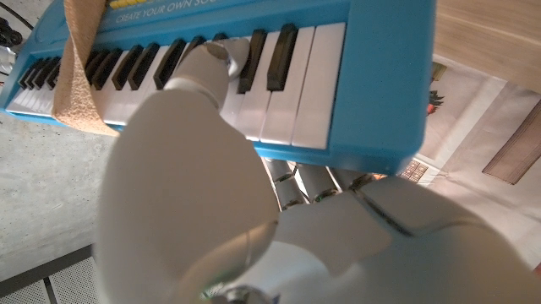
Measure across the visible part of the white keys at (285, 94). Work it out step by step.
Actual span ≈ 5.8 cm
Edge pixels: (275, 142), (300, 29)
Apparent span = √((300 - 275)² + (142 - 29)²) = 116 px
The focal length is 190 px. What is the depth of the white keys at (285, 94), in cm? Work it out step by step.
Distance from the camera = focal length · actual span / apparent span = 190 · 5.8 / 116 = 9.5 cm
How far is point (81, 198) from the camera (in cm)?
92.2
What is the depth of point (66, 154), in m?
0.771
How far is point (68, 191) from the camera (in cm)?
85.9
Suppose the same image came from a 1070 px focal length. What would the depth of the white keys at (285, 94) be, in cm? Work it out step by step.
Distance from the camera = focal length · actual span / apparent span = 1070 · 5.8 / 116 = 53.5 cm
